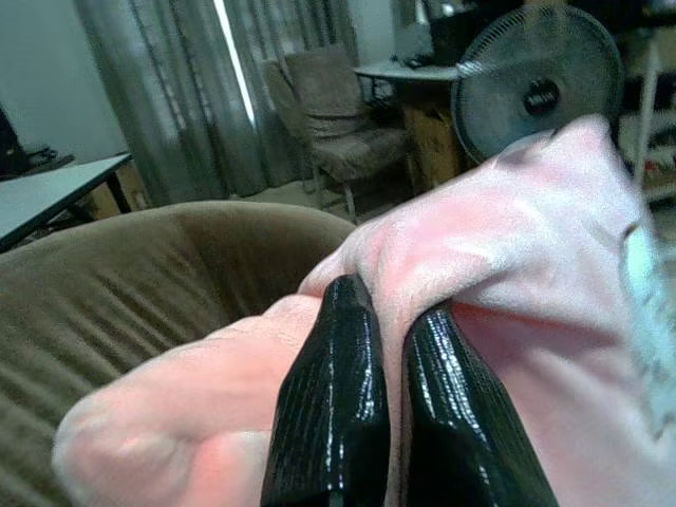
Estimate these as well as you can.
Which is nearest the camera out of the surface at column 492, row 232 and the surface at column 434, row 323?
The surface at column 434, row 323
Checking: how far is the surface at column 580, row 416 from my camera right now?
About 11.1cm
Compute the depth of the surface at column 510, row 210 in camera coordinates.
About 12.0cm
